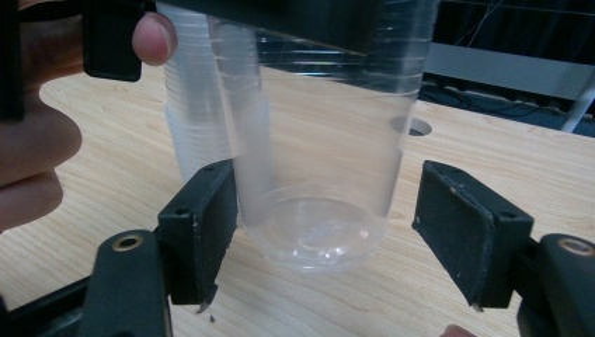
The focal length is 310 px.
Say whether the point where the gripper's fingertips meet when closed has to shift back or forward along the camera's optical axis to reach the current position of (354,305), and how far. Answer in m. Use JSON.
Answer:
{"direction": "forward", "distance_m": 0.082}

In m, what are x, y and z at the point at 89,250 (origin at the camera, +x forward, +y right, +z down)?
(0.222, -0.152, 0.061)

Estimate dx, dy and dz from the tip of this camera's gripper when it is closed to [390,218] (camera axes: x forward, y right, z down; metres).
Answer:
(0.144, 0.070, 0.036)

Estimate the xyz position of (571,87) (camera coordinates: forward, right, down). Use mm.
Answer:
(1327, 1203, -351)

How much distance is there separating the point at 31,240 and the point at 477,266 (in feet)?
0.954

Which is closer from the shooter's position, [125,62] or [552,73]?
[125,62]

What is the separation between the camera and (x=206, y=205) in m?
0.071

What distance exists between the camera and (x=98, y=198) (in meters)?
0.267

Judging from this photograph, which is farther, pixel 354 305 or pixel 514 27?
pixel 514 27

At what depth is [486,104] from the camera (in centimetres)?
180.3

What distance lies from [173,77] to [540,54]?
2.095 metres

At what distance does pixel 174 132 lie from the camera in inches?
7.92

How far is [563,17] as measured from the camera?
1523 millimetres

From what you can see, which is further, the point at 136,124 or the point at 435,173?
the point at 136,124

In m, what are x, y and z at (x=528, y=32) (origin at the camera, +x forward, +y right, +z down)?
(1.614, 1.234, -0.720)

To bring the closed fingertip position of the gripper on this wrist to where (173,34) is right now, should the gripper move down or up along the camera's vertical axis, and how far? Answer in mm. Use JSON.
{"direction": "up", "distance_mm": 54}

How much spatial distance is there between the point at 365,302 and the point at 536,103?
2.108 m

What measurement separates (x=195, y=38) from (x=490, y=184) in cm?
29.1

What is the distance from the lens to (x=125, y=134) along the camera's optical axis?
0.352 metres

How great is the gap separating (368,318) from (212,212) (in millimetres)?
155

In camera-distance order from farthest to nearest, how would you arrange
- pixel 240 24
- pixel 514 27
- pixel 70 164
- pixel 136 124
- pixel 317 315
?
pixel 514 27
pixel 136 124
pixel 70 164
pixel 317 315
pixel 240 24

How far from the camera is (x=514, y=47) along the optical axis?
167.4cm

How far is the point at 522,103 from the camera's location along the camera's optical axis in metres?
1.806

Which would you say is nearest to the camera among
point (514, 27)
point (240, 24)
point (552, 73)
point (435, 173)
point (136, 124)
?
point (240, 24)

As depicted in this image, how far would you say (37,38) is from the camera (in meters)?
0.108

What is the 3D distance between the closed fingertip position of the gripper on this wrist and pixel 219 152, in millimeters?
106

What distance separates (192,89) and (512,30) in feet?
6.660
